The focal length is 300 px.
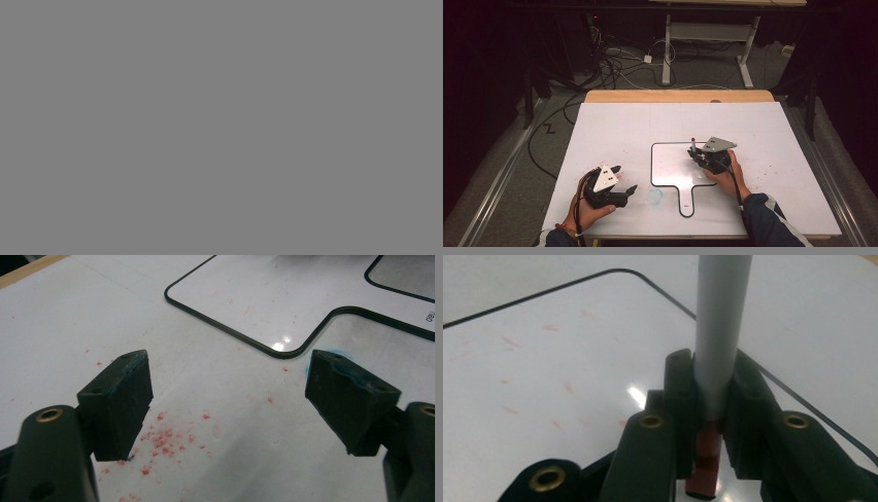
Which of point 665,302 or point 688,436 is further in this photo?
point 665,302

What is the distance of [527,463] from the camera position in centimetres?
12.0

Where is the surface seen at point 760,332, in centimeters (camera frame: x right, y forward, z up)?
(6.3, 18.4, 2.9)

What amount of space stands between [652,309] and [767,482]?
0.444 ft

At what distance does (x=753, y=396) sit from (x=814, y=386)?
103mm

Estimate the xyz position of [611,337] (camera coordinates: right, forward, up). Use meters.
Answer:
(-0.027, 0.166, 0.022)

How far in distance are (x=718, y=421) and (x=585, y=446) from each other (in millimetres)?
61

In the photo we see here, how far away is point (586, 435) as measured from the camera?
5.07 inches

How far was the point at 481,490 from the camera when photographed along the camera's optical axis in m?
0.113

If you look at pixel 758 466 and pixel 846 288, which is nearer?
pixel 758 466

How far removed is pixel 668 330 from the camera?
0.174 m

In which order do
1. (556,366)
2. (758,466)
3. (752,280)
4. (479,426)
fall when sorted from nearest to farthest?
(758,466), (479,426), (556,366), (752,280)

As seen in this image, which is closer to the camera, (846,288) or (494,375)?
(494,375)

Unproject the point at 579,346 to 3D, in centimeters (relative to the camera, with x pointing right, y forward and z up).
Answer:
(-4.2, 16.1, 1.7)

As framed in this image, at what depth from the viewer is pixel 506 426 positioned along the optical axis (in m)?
0.129

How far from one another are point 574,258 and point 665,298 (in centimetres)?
7.9

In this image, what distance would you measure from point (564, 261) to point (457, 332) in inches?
3.54

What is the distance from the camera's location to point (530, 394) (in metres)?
0.139

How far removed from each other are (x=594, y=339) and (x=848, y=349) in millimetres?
156

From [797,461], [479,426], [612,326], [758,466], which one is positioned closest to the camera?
[797,461]

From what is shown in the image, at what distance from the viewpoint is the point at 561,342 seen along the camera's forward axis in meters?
0.162

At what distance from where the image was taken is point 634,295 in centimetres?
19.2

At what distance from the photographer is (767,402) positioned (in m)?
0.075
